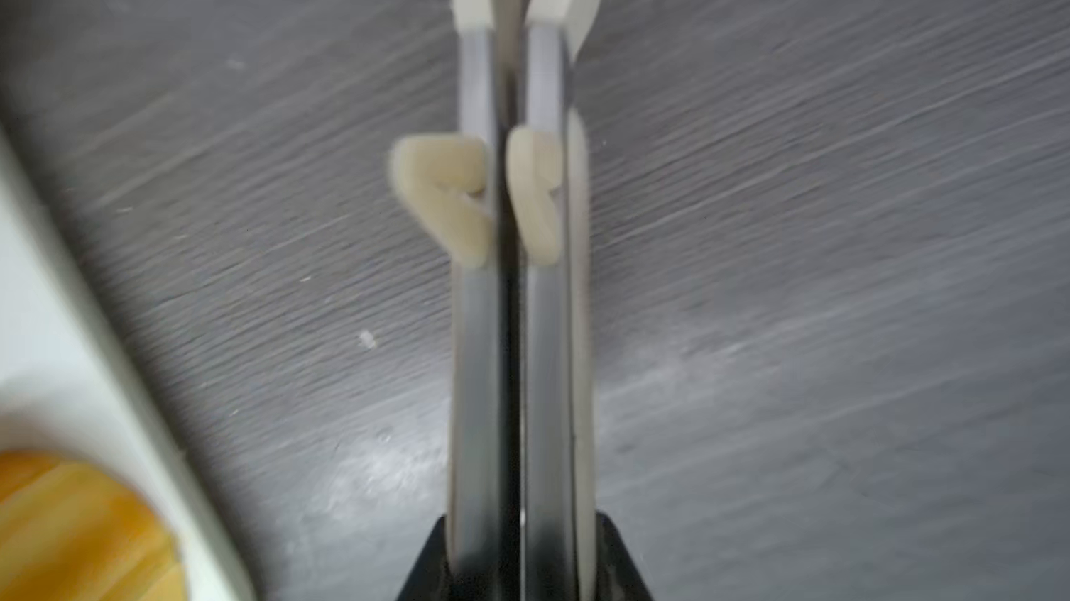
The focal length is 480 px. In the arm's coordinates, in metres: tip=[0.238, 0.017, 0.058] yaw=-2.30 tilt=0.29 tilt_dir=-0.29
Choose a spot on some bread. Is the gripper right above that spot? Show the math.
Bread: at (26, 567)
Spot straight below the gripper: (540, 408)
Error right in the picture ≈ -0.134 m
Error up in the picture ≈ -0.031 m
Picture right, in the arm's axes = (cos(yaw), sin(yaw)) = (cos(-2.30), sin(-2.30)) = (-0.666, -0.746)
Picture up, in the arm's axes = (-sin(yaw), cos(yaw)) = (0.746, -0.666)
Move = error right × picture right + error up × picture up = -0.134 × (-0.666, -0.746) + (-0.031) × (0.746, -0.666) = (0.066, 0.121) m
New position = tip + move = (0.238, 0.017) + (0.066, 0.121) = (0.304, 0.138) m
Distance to move = √(0.066² + 0.121²) = 0.138 m
Lined up (within 0.02 m)? 0.138 ≥ 0.02, so no
